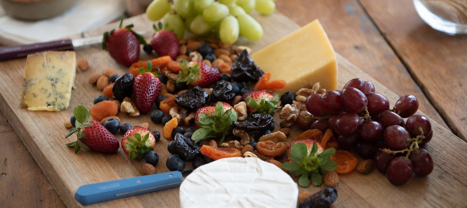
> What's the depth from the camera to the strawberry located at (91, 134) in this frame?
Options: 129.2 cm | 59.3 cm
59.3 cm
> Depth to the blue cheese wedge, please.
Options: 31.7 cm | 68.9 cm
68.9 cm
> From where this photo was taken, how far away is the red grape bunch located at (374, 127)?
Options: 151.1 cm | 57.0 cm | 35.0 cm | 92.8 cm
57.0 cm
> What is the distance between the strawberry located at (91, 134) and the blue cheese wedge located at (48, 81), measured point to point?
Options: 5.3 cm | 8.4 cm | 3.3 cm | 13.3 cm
13.3 cm
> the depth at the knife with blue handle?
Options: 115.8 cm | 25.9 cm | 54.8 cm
54.8 cm
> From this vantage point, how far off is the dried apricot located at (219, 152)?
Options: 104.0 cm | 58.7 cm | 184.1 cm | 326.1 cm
58.7 cm
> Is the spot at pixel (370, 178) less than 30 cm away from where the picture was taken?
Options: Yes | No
No
